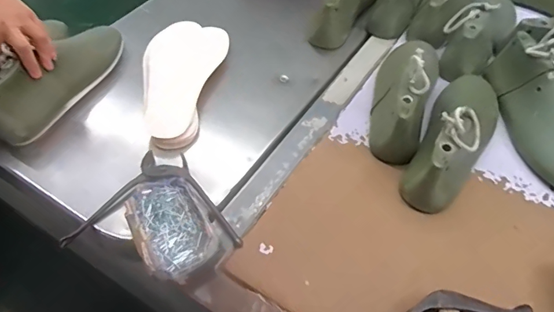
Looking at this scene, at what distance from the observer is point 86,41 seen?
0.681m

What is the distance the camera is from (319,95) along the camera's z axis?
66.0cm

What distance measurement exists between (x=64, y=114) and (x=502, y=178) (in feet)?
1.956

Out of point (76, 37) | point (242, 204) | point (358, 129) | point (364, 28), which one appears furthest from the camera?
point (364, 28)

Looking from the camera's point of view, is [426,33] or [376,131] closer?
[376,131]

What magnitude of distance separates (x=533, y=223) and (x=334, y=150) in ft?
0.817

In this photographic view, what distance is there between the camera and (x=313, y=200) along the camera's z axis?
1.770ft

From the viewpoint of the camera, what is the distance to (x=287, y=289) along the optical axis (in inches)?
18.19

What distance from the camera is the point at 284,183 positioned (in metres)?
0.553

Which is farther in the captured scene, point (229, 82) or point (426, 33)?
point (426, 33)

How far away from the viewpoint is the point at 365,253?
19.74 inches

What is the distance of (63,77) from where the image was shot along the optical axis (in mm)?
619

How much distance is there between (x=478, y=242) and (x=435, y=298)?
0.110 meters

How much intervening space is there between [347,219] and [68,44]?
49.1 cm

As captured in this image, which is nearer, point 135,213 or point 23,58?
point 135,213

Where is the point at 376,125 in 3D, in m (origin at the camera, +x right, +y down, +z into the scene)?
(0.133, -0.041, 0.590)

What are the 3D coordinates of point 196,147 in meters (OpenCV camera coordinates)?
(-0.109, -0.011, 0.589)

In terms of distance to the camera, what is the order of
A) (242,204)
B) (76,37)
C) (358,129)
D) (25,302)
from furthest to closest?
(25,302) → (76,37) → (358,129) → (242,204)

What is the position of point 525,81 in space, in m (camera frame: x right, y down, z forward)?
(0.338, -0.101, 0.609)

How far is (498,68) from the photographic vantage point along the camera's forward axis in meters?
0.656

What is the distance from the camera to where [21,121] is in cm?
55.9

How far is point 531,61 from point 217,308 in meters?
0.519

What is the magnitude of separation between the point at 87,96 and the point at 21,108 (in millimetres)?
100
